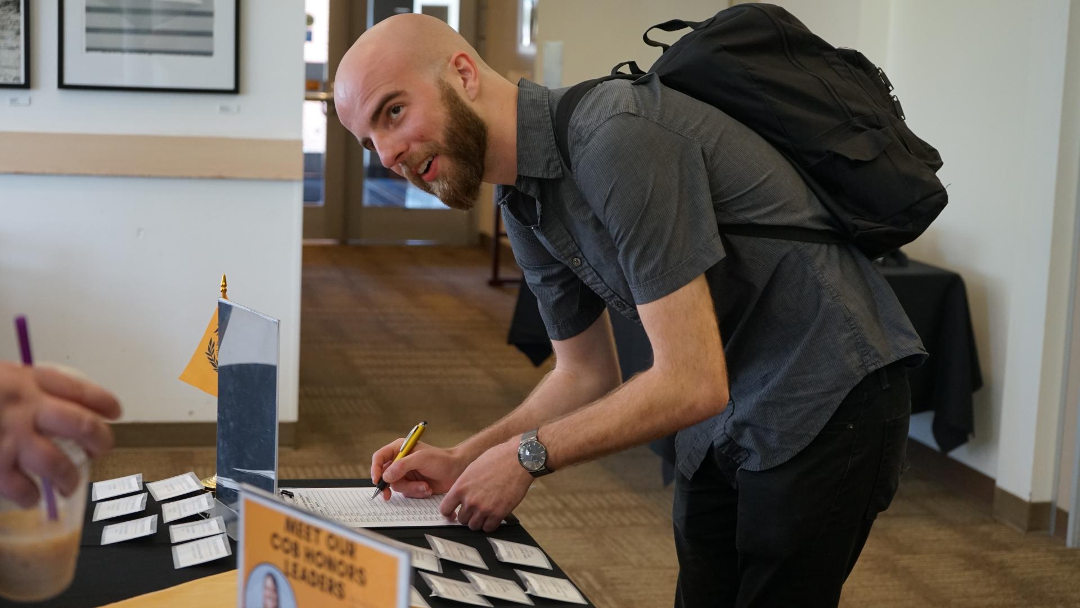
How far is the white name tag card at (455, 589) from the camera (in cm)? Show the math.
Endpoints: (419, 572), (492, 607)
True size ≈ 8.8 cm
Size in the image = sqrt((492 - 419)^2 + (607 - 572)^2) = 81 px
Focal length ≈ 1060 px
Distance = focal length * true size / size in the image = 1060 * 8.8 / 81 = 115.2 cm
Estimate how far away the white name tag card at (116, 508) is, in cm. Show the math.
Endpoints: (93, 513), (146, 501)
True size ≈ 7.3 cm
Size in the image = sqrt((146 - 93)^2 + (513 - 501)^2) = 54 px
Distance = focal length * true size / size in the image = 1060 * 7.3 / 54 = 143.3 cm
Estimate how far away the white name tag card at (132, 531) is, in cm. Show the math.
Endpoints: (101, 537), (157, 524)
True size ≈ 7.2 cm
Size in the image = sqrt((157 - 101)^2 + (537 - 524)^2) = 57 px
Distance = focal length * true size / size in the image = 1060 * 7.2 / 57 = 133.9 cm
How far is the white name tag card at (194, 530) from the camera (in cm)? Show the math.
Endpoints: (169, 535), (224, 524)
True size ≈ 7.1 cm
Size in the image = sqrt((224 - 169)^2 + (535 - 524)^2) = 56 px
Distance = focal length * true size / size in the image = 1060 * 7.1 / 56 = 134.4 cm
